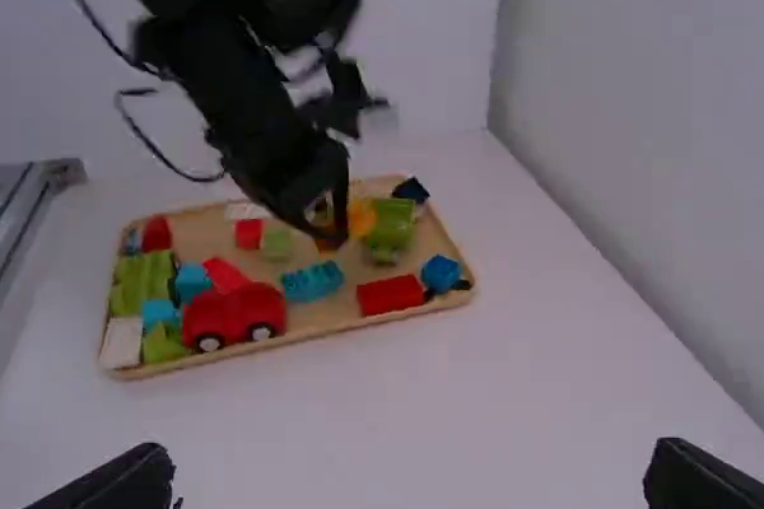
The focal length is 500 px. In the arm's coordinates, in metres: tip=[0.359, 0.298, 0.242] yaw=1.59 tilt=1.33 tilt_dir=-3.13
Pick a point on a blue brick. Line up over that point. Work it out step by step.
Blue brick: at (439, 274)
Going straight down, the gripper lands: below the picture
Error right in the picture ≈ 0.031 m
Error up in the picture ≈ 0.357 m
Picture right, in the arm's axes = (cos(yaw), sin(yaw)) = (cos(1.59), sin(1.59)) = (-0.019, 1.000)
Picture up, in the arm's axes = (-sin(yaw), cos(yaw)) = (-1.000, -0.019)
Move = error right · picture right + error up · picture up = 0.031 · (-0.019, 1.000) + 0.357 · (-1.000, -0.019) = (-0.358, 0.024) m
Goal = tip + move = (0.359, 0.298) + (-0.358, 0.024) = (0.001, 0.322) m
Length of the move = √((-0.358)² + 0.024²) = 0.359 m
Lined up already (within 0.02 m)? 0.359 ≥ 0.02, so no
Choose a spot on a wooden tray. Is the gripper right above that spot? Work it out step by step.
Wooden tray: at (287, 336)
Going straight down, the gripper lands: below the picture
Error right in the picture ≈ -0.118 m
Error up in the picture ≈ 0.285 m
Picture right, in the arm's axes = (cos(yaw), sin(yaw)) = (cos(1.59), sin(1.59)) = (-0.019, 1.000)
Picture up, in the arm's axes = (-sin(yaw), cos(yaw)) = (-1.000, -0.019)
Move = error right · picture right + error up · picture up = -0.118 · (-0.019, 1.000) + 0.285 · (-1.000, -0.019) = (-0.283, -0.123) m
Goal = tip + move = (0.359, 0.298) + (-0.283, -0.123) = (0.076, 0.175) m
Length of the move = √((-0.283)² + (-0.123)²) = 0.309 m
Lined up (within 0.02 m)? 0.309 ≥ 0.02, so no
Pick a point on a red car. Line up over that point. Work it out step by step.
Red car: at (233, 317)
Going straight down, the gripper lands: below the picture
Error right in the picture ≈ -0.165 m
Error up in the picture ≈ 0.290 m
Picture right, in the arm's axes = (cos(yaw), sin(yaw)) = (cos(1.59), sin(1.59)) = (-0.019, 1.000)
Picture up, in the arm's axes = (-sin(yaw), cos(yaw)) = (-1.000, -0.019)
Move = error right · picture right + error up · picture up = -0.165 · (-0.019, 1.000) + 0.290 · (-1.000, -0.019) = (-0.287, -0.171) m
Goal = tip + move = (0.359, 0.298) + (-0.287, -0.171) = (0.072, 0.127) m
Length of the move = √((-0.287)² + (-0.171)²) = 0.334 m
Lined up already (within 0.02 m)? 0.334 ≥ 0.02, so no
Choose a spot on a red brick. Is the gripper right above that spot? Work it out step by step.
Red brick: at (389, 295)
Going straight down, the gripper lands: below the picture
Error right in the picture ≈ -0.022 m
Error up in the picture ≈ 0.333 m
Picture right, in the arm's axes = (cos(yaw), sin(yaw)) = (cos(1.59), sin(1.59)) = (-0.019, 1.000)
Picture up, in the arm's axes = (-sin(yaw), cos(yaw)) = (-1.000, -0.019)
Move = error right · picture right + error up · picture up = -0.022 · (-0.019, 1.000) + 0.333 · (-1.000, -0.019) = (-0.333, -0.028) m
Goal = tip + move = (0.359, 0.298) + (-0.333, -0.028) = (0.026, 0.270) m
Length of the move = √((-0.333)² + (-0.028)²) = 0.334 m
Lined up (within 0.02 m)? 0.334 ≥ 0.02, so no
